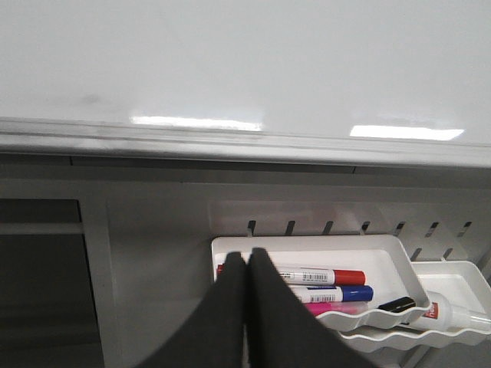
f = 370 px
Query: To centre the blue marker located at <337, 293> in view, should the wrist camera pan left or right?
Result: Right.
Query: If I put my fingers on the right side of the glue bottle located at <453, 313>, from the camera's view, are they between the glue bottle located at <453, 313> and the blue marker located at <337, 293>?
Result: No.
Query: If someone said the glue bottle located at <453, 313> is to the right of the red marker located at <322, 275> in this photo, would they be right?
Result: Yes.
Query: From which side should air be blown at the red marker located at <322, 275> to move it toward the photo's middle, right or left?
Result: Right.
